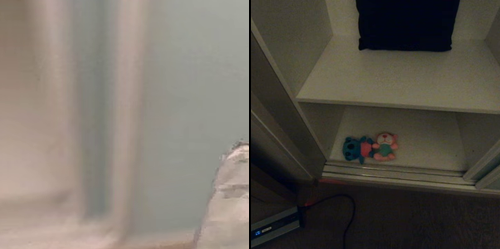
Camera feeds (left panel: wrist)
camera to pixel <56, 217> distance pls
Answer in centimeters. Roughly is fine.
90 cm, roughly.
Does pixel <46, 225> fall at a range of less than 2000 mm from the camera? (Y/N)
Y
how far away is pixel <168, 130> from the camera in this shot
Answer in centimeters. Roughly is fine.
Approximately 57 cm.
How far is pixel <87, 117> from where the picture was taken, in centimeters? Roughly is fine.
Maybe 55 cm.
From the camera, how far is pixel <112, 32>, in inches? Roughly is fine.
Its depth is about 18 in.
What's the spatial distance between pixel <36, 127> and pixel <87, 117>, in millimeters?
I'd say 464 mm.
